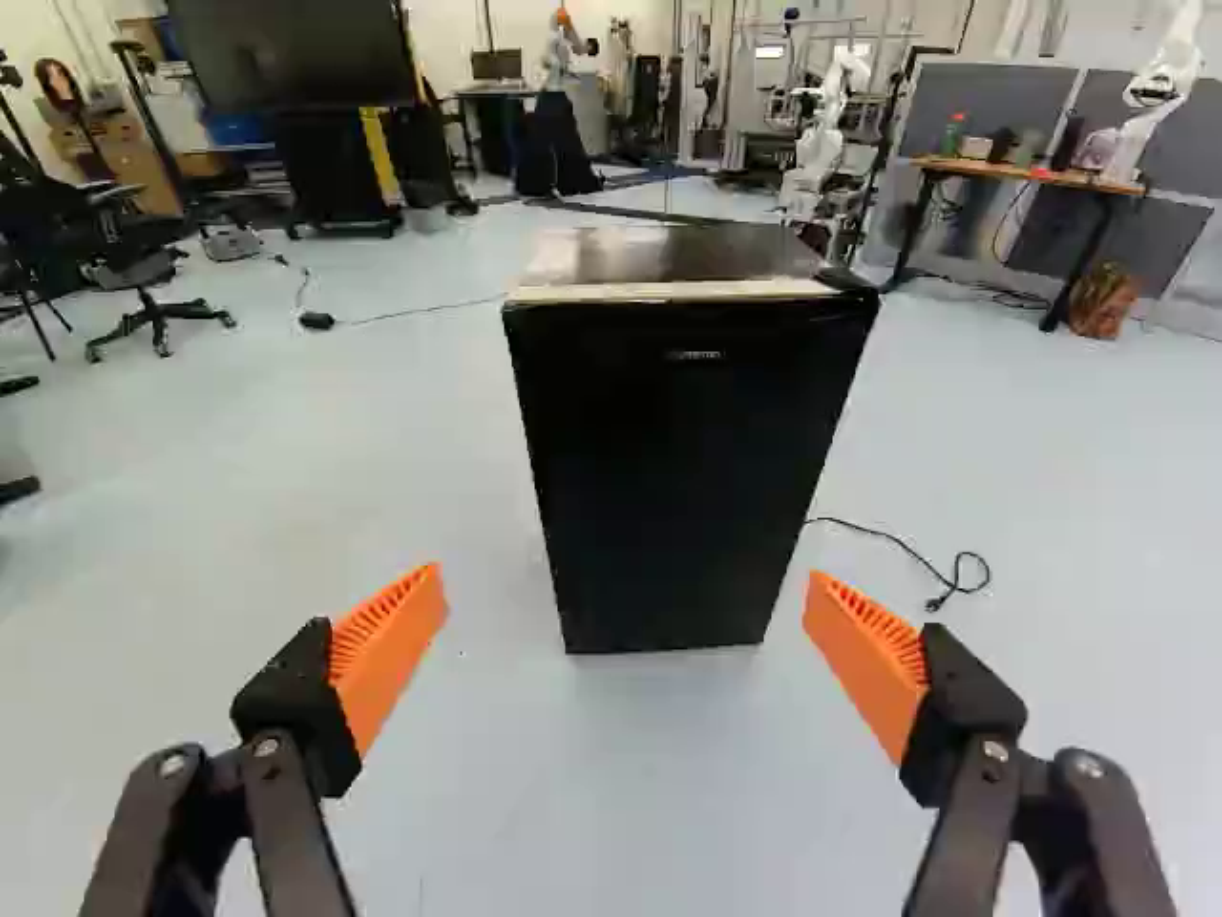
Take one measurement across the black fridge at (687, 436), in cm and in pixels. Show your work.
Real size ≈ 46.1 cm
Edges: (528, 443), (835, 431)
Size in the image = √((835 - 528)² + (443 - 431)²) = 307 px
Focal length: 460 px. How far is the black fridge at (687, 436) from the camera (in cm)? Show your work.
Distance = focal length · real size / size in the image = 460 · 46.1 / 307 = 69.1 cm
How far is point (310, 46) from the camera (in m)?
3.01
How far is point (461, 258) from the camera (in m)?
3.65
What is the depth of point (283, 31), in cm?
296.2
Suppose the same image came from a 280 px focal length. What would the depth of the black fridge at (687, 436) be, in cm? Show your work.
Distance = focal length · real size / size in the image = 280 · 46.1 / 307 = 42.0 cm
